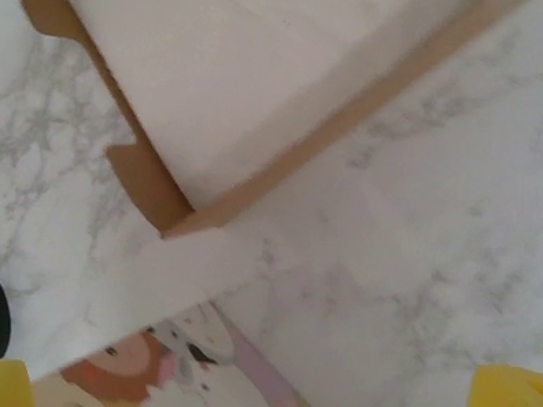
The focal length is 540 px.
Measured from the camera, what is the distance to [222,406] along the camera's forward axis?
0.259 m

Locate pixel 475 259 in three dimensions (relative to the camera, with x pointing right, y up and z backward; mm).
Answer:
(94, -26, -255)

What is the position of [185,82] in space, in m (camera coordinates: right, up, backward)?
(-0.048, 0.067, -0.295)

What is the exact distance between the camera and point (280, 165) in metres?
0.252

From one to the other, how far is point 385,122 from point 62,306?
265mm

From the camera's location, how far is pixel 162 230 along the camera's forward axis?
10.70 inches

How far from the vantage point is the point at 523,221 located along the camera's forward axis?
24.4cm

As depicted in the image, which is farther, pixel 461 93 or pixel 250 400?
pixel 250 400

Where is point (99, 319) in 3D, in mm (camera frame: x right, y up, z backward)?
(-119, -80, -370)

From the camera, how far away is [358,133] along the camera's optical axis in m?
0.275

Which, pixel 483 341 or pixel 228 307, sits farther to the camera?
pixel 228 307

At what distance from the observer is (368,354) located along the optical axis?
11.15 inches

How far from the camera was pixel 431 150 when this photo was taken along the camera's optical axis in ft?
0.852

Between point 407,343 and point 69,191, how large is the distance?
0.245m

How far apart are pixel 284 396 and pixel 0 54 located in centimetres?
32.0

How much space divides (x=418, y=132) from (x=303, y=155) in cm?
5.6

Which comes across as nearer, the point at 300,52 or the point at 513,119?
the point at 513,119

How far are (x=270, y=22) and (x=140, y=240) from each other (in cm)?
16.2

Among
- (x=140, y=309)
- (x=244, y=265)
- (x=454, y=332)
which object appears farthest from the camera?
(x=140, y=309)

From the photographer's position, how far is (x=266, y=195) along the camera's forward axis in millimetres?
302

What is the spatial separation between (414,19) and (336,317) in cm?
15.3

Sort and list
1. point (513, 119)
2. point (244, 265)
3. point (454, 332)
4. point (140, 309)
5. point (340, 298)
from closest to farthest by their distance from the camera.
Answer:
1. point (513, 119)
2. point (454, 332)
3. point (340, 298)
4. point (244, 265)
5. point (140, 309)

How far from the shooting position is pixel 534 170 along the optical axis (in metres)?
0.241
